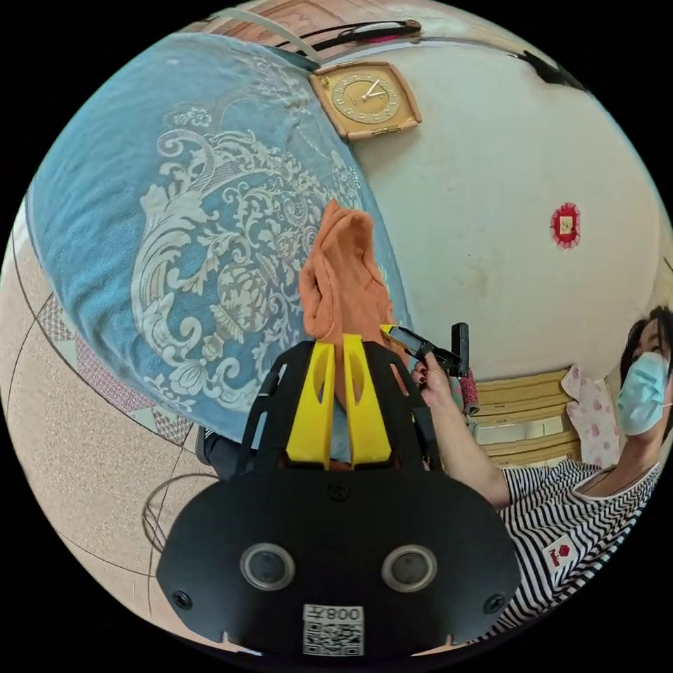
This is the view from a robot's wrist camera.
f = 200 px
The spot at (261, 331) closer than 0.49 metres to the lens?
Yes.

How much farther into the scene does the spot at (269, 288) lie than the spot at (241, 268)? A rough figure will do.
The spot at (269, 288) is farther from the camera than the spot at (241, 268) by 0.04 metres.

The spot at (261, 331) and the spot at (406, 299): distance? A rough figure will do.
A straight line from the spot at (261, 331) to the spot at (406, 299) would be 1.16 metres long.

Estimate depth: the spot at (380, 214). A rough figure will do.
The z-distance from the camera to the spot at (380, 214) is 0.80 metres.

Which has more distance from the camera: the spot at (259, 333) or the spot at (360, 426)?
Between the spot at (360, 426) and the spot at (259, 333), the one lying at greater depth is the spot at (259, 333).

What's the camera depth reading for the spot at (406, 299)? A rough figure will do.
Judging by eye, the spot at (406, 299) is 1.20 metres from the camera.

